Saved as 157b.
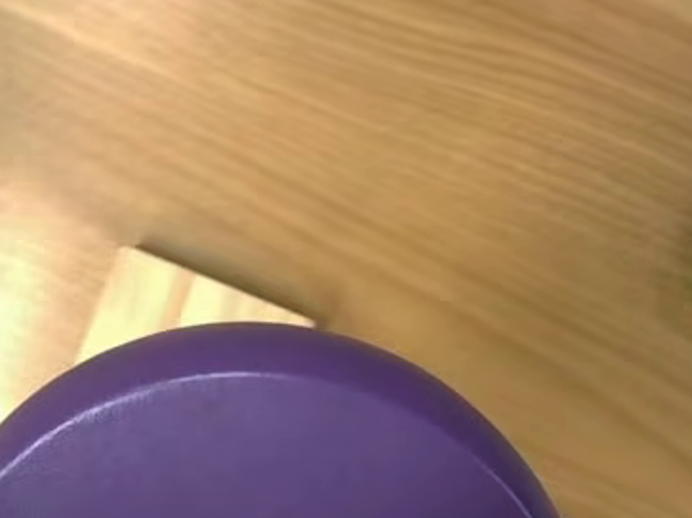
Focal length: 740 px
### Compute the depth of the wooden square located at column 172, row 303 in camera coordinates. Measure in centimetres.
28.8 cm

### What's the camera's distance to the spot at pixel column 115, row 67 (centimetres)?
30.5 cm

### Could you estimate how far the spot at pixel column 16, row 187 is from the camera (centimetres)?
29.9 cm

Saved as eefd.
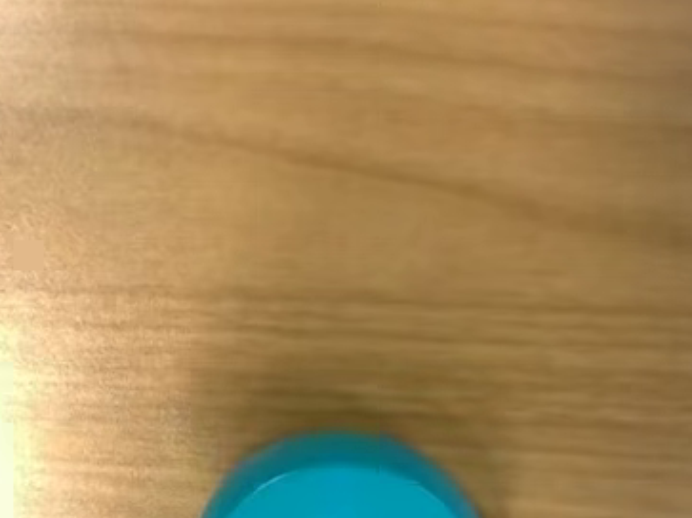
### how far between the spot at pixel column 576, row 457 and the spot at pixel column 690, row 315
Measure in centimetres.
3.9 cm

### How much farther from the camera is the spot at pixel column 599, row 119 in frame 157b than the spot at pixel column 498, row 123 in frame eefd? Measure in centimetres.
16.5 cm

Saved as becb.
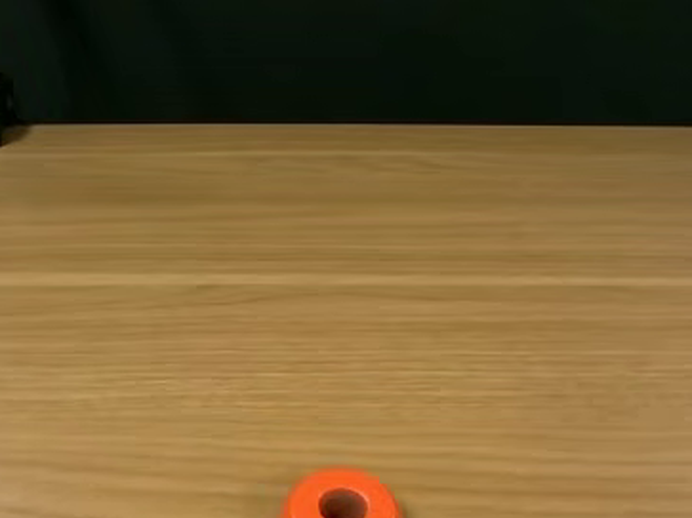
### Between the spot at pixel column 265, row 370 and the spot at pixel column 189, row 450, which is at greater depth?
the spot at pixel column 265, row 370

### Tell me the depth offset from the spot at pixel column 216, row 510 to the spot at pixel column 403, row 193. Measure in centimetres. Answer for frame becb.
24.4 cm

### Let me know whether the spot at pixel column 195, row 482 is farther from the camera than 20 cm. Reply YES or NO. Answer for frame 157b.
NO

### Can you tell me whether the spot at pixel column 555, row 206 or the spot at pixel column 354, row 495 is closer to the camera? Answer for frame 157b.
the spot at pixel column 354, row 495

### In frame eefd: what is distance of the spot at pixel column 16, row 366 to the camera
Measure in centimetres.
15.6 cm

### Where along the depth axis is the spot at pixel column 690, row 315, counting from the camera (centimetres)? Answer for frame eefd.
16.9 cm

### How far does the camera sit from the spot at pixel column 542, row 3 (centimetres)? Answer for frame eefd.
16.6 cm

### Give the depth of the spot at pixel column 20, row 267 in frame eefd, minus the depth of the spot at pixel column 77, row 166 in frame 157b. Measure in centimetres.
-14.5 cm

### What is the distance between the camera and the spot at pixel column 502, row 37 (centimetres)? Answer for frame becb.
69.1 cm

